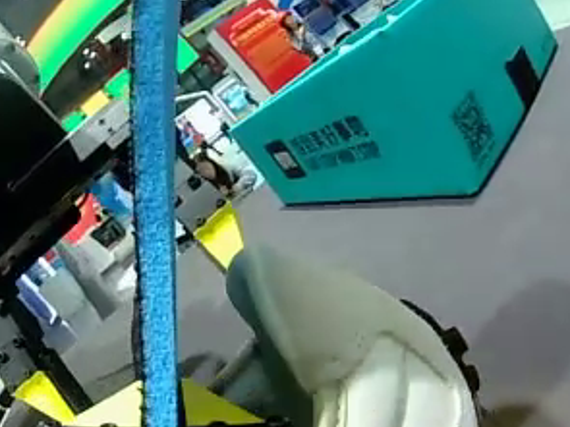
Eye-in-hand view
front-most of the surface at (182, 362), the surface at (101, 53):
surface at (182, 362)
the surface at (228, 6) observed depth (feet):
26
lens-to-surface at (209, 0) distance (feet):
26
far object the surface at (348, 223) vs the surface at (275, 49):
surface at (275, 49)
